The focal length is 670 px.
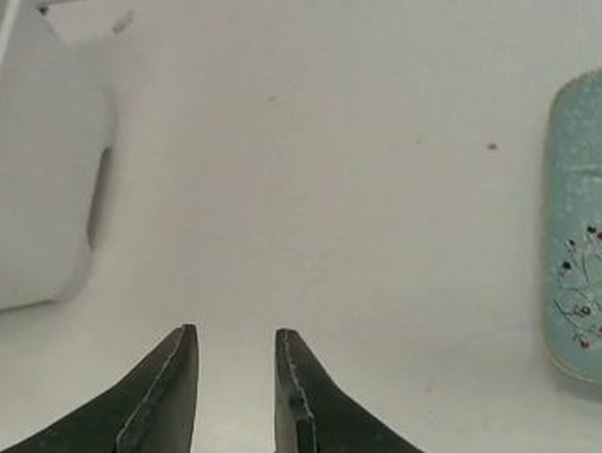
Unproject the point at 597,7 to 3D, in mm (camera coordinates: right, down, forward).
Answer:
(216, -159, 512)

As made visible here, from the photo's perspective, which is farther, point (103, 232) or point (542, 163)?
point (103, 232)

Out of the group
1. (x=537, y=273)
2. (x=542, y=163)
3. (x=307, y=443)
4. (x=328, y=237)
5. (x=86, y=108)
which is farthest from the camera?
(x=86, y=108)

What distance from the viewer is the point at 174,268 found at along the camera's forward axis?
55.7cm

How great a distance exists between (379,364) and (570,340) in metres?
0.12

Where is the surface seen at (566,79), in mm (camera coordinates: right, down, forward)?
(187, -103, 492)

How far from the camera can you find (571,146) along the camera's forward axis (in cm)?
44.5

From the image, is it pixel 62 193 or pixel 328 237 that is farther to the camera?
pixel 62 193

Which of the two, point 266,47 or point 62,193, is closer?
point 62,193

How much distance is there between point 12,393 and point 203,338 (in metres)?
0.19

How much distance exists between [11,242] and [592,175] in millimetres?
412

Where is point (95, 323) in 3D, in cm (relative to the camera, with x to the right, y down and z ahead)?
(-17.7, 8.3, 56.3)

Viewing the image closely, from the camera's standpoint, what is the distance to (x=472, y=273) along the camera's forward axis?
44.7 centimetres

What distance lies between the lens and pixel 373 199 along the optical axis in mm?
509

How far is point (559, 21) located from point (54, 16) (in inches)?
24.05

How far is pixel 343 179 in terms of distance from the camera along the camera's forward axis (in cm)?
53.0

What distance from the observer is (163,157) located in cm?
62.9

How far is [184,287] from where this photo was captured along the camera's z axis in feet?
1.78

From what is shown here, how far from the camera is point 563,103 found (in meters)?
0.46

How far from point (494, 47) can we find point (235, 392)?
1.073 feet

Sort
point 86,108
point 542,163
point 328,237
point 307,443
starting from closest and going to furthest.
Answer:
point 307,443, point 542,163, point 328,237, point 86,108

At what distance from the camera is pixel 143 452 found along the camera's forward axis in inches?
3.51

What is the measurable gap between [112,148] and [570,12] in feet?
1.39
